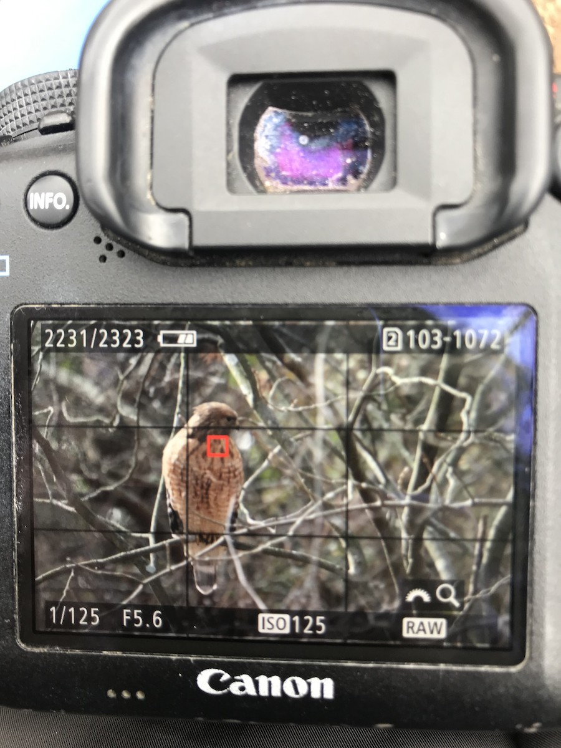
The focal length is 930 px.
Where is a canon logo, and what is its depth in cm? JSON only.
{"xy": [264, 685], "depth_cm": 12.2}
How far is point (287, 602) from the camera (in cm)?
12.1
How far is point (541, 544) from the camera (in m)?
0.119
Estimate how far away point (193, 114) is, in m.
0.115
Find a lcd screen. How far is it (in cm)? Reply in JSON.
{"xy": [275, 477], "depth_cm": 12.0}
